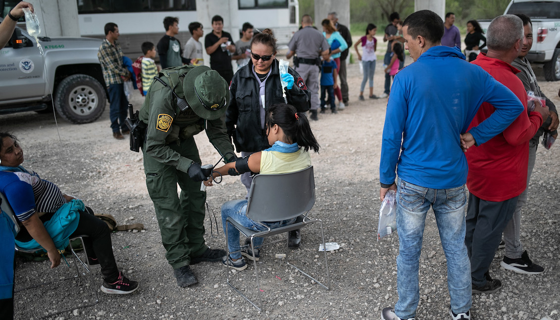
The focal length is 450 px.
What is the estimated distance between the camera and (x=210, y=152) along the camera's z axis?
21.9ft

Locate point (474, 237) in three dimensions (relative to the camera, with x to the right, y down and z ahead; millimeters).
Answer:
(1276, 510, 2967)

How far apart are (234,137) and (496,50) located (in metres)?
2.10

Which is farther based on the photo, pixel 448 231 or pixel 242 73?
pixel 242 73

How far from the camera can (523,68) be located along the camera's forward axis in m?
3.00

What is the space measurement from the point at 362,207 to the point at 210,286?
1.87 metres

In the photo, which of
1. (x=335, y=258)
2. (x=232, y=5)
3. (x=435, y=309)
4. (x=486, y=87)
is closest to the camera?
(x=486, y=87)

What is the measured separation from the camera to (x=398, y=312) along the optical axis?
2.72 meters

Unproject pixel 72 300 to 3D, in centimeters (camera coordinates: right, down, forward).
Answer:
(-149, 101, 325)

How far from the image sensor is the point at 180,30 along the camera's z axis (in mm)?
13680

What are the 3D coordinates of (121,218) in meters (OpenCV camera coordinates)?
(-1.61, 0.59, 4.61)

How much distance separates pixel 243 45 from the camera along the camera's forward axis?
28.2 feet

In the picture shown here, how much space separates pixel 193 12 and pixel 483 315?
12858mm

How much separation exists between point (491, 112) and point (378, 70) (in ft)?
38.1

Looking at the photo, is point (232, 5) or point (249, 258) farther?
point (232, 5)

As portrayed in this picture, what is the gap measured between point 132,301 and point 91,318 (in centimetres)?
28

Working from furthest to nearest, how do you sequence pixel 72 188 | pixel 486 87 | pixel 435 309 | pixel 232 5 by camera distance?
pixel 232 5, pixel 72 188, pixel 435 309, pixel 486 87

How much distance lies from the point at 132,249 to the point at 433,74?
2.90 m

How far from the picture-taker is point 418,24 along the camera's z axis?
7.79ft

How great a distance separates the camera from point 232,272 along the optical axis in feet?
11.6

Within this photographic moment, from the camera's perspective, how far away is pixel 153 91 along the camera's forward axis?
10.2ft

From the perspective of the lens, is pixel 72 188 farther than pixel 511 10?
No

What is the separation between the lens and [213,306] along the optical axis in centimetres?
314
